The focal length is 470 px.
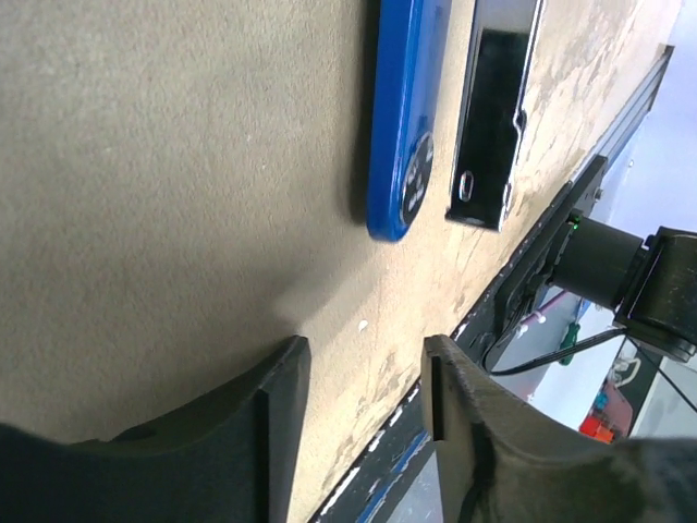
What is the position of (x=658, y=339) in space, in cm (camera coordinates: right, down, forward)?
(22.0, 5.5, 31.0)

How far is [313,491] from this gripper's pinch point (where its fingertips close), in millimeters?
108

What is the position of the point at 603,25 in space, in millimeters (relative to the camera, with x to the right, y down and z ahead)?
(156, -144, 271)

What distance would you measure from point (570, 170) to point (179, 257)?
13.59 inches

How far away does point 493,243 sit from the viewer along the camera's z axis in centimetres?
27.7

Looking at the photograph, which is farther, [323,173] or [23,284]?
[323,173]

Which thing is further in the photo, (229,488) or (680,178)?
(680,178)

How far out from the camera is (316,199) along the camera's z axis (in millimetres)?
129

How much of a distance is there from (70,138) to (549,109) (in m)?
0.248

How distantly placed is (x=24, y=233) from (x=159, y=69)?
0.111 ft

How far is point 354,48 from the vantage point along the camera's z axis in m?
0.116

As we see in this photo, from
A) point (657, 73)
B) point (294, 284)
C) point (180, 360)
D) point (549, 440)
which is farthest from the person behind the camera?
point (657, 73)

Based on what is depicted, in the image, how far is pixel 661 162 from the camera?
56.4 centimetres

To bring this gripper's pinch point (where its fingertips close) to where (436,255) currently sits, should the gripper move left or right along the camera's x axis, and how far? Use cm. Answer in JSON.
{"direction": "right", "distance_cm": 3.3}

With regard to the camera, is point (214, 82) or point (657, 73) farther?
point (657, 73)

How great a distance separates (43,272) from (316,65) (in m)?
0.069

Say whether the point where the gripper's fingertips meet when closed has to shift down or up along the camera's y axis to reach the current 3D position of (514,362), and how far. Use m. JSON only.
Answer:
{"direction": "down", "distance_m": 0.078}

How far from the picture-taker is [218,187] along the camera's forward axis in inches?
4.03

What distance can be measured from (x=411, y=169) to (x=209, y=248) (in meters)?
0.059

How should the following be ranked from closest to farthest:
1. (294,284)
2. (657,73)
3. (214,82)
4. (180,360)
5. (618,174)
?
(214,82) → (180,360) → (294,284) → (657,73) → (618,174)

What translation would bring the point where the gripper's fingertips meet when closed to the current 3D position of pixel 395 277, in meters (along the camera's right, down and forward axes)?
(0.012, -0.020, 0.041)

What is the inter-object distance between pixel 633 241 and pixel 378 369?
24.9 centimetres

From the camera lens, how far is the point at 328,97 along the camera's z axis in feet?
0.381

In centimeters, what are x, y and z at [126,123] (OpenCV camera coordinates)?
(-3.7, -2.3, 8.2)

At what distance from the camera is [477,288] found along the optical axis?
293 mm

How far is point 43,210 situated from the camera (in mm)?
78

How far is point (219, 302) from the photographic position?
117 mm
